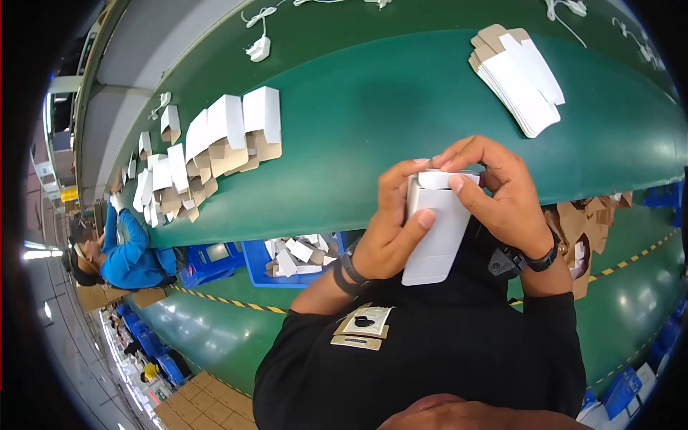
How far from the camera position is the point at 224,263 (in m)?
1.25

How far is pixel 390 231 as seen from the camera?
22.1cm

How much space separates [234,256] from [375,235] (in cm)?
141.7

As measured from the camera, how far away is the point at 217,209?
477 mm

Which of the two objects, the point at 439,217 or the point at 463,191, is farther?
the point at 439,217

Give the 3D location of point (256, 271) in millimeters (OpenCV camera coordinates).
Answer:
(-559, 290, 1018)

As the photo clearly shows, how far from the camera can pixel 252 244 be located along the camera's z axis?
102.6 cm

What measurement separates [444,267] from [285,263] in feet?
2.81

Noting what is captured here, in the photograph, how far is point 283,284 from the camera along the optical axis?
102.5cm

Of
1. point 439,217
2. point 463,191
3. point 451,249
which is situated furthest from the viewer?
point 451,249

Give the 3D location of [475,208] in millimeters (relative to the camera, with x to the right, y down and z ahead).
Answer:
(93, -6, 170)

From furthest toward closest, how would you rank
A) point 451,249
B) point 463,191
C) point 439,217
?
point 451,249 → point 439,217 → point 463,191

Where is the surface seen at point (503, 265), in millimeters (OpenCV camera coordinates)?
(162, 58, 214)

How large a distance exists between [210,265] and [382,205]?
1.42 meters

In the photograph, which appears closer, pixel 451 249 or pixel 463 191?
pixel 463 191

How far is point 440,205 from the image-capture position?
204 millimetres

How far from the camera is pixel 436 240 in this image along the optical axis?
230 mm

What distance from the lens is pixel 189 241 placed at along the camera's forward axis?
523 millimetres

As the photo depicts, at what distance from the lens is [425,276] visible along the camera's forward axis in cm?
26.7

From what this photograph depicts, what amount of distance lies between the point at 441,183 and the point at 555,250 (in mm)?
168

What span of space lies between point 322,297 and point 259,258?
86.9 cm

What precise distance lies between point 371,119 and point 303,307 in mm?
343
